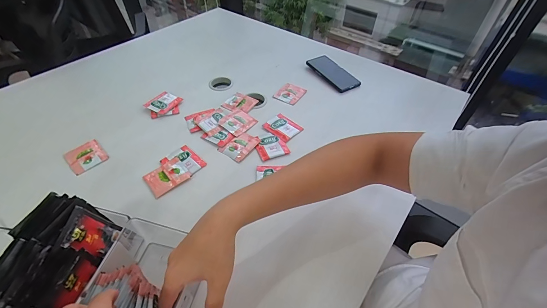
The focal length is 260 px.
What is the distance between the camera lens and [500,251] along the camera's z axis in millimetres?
246

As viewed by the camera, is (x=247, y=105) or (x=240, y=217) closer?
(x=240, y=217)

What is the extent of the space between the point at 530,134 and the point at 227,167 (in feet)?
1.466

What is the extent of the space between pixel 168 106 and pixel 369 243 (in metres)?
0.541

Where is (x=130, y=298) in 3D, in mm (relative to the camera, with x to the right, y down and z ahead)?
(-166, 168, 308)

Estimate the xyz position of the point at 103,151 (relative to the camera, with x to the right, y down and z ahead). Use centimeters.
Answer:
(-36.2, -0.5, 56.5)

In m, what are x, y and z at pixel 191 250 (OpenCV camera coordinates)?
(-0.089, 0.105, 0.288)

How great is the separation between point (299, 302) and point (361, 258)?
12.3cm

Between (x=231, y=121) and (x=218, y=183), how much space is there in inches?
6.64

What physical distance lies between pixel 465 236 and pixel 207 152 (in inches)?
18.10

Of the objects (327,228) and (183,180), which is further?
(183,180)

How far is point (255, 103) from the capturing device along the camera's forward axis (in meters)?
0.678

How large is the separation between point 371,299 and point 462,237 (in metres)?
0.256

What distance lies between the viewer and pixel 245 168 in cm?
53.7

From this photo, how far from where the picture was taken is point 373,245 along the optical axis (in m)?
0.438

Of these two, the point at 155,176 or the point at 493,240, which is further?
the point at 155,176

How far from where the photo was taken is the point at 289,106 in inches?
27.22

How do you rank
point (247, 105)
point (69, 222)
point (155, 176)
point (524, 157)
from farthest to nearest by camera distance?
point (247, 105) → point (155, 176) → point (69, 222) → point (524, 157)

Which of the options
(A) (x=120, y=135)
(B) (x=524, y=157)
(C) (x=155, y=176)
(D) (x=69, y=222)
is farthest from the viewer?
(A) (x=120, y=135)

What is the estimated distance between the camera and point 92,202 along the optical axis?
19.08 inches

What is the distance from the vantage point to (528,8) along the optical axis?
0.602m

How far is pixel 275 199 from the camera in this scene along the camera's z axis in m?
0.329

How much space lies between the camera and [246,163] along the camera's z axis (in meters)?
0.545
